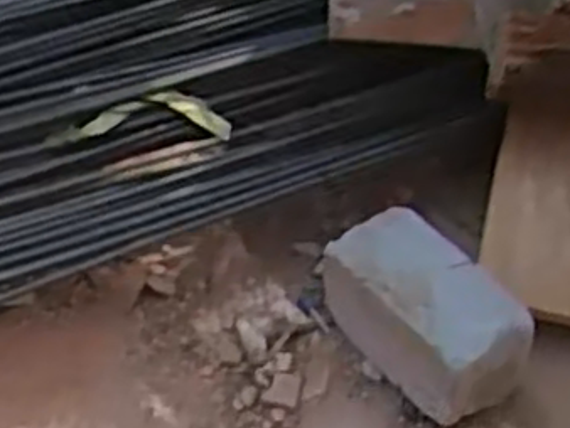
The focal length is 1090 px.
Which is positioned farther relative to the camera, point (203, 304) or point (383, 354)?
point (203, 304)

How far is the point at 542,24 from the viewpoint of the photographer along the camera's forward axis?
3.566 ft

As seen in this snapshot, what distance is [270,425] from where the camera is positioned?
1.017m

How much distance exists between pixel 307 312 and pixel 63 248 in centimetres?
26.7

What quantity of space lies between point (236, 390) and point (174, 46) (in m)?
0.459

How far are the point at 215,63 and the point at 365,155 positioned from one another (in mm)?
212

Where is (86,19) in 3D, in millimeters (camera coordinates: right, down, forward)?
(-243, -237, 1349)

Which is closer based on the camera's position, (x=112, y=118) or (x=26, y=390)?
(x=26, y=390)

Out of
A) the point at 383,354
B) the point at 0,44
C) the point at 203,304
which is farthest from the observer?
the point at 0,44

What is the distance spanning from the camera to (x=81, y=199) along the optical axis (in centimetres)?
116.9

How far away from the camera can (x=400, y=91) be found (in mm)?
1220

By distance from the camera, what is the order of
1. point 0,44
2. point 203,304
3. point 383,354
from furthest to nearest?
point 0,44, point 203,304, point 383,354

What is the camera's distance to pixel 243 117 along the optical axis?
122.1 cm

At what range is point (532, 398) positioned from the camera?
1038 mm

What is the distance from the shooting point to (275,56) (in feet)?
4.063

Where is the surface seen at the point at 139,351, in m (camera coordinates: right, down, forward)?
(-0.147, 0.138, 1.084)

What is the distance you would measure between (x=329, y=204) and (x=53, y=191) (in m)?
0.298

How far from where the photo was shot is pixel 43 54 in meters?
1.302

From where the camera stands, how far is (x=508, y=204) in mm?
1125

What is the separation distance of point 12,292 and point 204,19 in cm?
43.3

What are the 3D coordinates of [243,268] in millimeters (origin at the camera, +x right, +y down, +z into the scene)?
(-45, 59, 1184)

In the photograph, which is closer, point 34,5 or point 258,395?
point 258,395

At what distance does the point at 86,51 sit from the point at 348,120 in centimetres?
32.9
